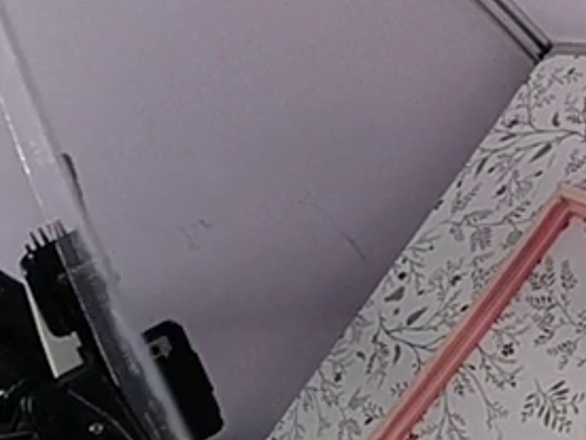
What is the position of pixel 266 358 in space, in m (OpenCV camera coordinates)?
(-0.034, 0.175, 0.907)

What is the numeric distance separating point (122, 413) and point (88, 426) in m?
0.04

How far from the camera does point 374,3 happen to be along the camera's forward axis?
850 millimetres

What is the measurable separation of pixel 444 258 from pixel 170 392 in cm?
45.9

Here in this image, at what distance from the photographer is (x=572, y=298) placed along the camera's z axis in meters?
0.58

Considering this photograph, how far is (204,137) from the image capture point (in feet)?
2.71

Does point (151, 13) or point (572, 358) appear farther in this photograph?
point (151, 13)

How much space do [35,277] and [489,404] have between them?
40.8 cm

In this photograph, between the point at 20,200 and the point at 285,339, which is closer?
the point at 20,200

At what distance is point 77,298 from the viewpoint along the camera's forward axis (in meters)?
0.37

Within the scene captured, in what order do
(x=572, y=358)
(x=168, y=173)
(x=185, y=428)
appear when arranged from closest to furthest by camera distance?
(x=185, y=428)
(x=572, y=358)
(x=168, y=173)

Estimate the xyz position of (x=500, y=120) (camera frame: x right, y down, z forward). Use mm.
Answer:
(249, -125, 853)

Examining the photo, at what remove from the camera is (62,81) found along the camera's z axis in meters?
0.77

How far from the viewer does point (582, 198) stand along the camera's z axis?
622 mm

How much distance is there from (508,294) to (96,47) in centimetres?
50.6

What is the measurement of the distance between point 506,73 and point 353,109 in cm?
21.8

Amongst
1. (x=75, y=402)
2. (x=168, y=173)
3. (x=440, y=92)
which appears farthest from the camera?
(x=440, y=92)

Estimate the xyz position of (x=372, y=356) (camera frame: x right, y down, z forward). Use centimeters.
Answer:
(8.8, 14.9, 78.5)

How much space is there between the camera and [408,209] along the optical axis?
3.015 feet

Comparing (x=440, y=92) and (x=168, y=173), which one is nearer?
(x=168, y=173)

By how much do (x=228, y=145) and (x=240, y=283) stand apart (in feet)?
0.55

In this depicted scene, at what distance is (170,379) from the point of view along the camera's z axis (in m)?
0.40

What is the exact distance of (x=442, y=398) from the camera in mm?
647
